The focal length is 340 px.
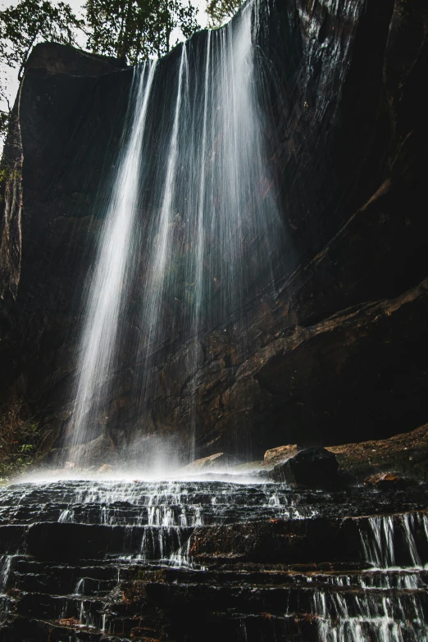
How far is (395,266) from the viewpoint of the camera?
9.22 meters

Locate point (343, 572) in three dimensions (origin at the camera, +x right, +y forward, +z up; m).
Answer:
(1.41, 3.73, -2.75)

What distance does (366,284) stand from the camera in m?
9.72

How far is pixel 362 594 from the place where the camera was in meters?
3.28

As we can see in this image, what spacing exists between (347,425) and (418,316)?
12.1ft

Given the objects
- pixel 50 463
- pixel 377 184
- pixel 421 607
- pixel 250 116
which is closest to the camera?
pixel 421 607

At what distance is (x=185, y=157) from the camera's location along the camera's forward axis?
16.3m

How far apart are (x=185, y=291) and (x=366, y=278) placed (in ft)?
27.3

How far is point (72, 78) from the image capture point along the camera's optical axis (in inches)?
671

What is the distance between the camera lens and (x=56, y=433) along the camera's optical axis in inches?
642

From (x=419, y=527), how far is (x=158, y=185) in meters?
17.2

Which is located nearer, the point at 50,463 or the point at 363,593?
the point at 363,593

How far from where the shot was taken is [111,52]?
2011cm

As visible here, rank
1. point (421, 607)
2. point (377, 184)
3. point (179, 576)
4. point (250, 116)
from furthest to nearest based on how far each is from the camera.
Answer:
point (250, 116) > point (377, 184) > point (179, 576) > point (421, 607)

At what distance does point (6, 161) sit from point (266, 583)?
2227 centimetres

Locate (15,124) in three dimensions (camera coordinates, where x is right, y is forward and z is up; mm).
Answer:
(-10659, 18344, 10593)

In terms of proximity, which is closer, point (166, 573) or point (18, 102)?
point (166, 573)

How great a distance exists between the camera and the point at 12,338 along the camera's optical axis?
1705cm

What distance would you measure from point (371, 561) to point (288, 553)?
3.14ft

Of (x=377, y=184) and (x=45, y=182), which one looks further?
(x=45, y=182)

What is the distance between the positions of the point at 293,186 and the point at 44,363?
48.3 ft

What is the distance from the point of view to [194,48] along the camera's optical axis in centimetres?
1570

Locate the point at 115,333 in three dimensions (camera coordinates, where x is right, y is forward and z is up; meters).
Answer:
(-4.98, 17.19, -0.62)
